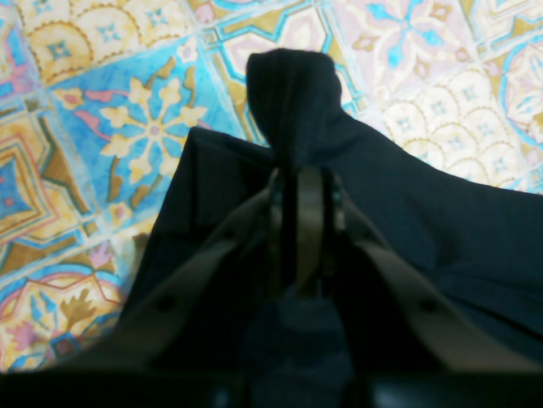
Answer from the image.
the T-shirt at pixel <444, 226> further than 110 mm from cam yes
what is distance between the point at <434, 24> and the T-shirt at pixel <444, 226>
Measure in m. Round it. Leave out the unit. 0.14
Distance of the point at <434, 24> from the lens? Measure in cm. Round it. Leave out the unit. 21
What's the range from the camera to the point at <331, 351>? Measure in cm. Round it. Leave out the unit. 18
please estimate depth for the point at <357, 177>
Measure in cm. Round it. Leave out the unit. 19
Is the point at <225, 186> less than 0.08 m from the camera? no
